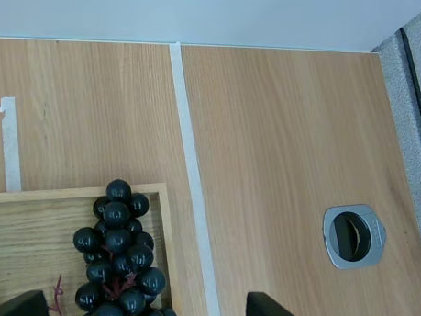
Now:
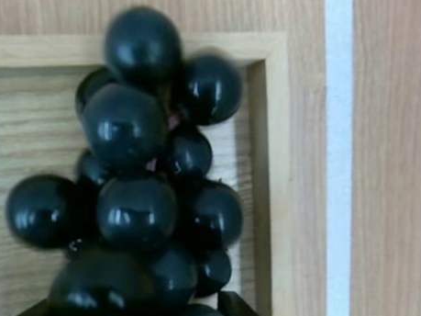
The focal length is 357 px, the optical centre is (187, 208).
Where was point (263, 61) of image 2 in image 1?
[158, 192]
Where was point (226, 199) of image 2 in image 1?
[146, 237]
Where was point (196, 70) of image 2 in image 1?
[134, 198]
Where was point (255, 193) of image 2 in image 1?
[161, 242]
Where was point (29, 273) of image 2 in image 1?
[68, 277]
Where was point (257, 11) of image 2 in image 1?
[159, 175]
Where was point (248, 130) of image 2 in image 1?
[157, 218]
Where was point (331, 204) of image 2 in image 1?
[200, 249]
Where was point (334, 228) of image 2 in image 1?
[203, 260]
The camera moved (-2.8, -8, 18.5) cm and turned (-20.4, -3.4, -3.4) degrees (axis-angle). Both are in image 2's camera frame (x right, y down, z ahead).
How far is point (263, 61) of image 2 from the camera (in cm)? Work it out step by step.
Same point in image 1: (158, 192)
Lens distortion: small
With the camera's turn undone = (158, 192) rotated by (20.4, 3.4, 3.4) degrees = (183, 56)
Parallax in x = 183 − 263 = -80 px
Pixels from centre = 183 − 187 = -4 px
Depth = (focal length × move right − pixels from centre × move ahead) / parallax = (357 × (-2.8) − (-4) × 18.5) / (-80) = (-999.6 − (-74)) / (-80) = -925.6 / (-80) = 11.6 cm
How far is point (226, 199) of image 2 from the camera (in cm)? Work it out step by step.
Same point in image 1: (146, 237)
Lens distortion: small
With the camera's turn undone = (146, 237) rotated by (20.4, 3.4, 3.4) degrees = (169, 106)
Parallax in y = 106 − 199 = -93 px
Pixels from centre = 106 − 208 = -102 px
Depth = (focal length × move down − pixels from centre × move ahead) / parallax = (357 × (-8) − (-102) × 18.5) / (-93) = (-2856 − (-1887)) / (-93) = -969 / (-93) = 10.4 cm
